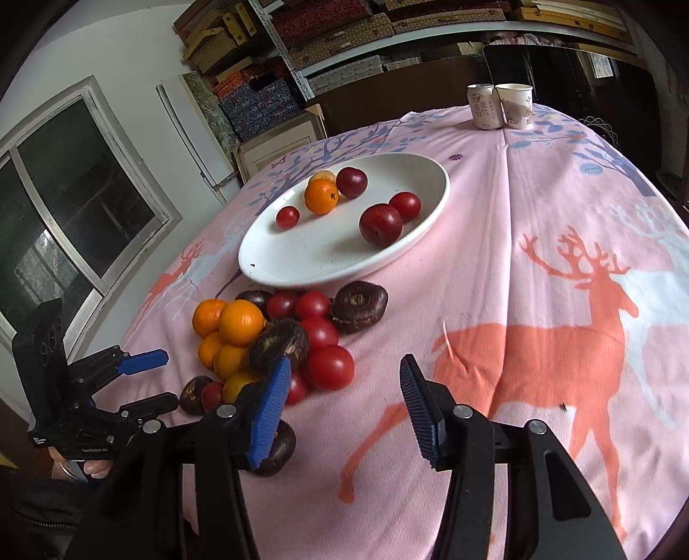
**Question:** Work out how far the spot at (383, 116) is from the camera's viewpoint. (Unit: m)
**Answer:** 1.075 m.

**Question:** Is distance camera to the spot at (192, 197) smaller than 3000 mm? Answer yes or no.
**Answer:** Yes.

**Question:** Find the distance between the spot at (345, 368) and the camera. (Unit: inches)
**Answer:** 6.3 in.

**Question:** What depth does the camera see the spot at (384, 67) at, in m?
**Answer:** 0.929 m.

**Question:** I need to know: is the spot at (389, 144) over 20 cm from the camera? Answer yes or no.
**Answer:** Yes.

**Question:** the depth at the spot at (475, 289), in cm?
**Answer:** 17.9 cm.

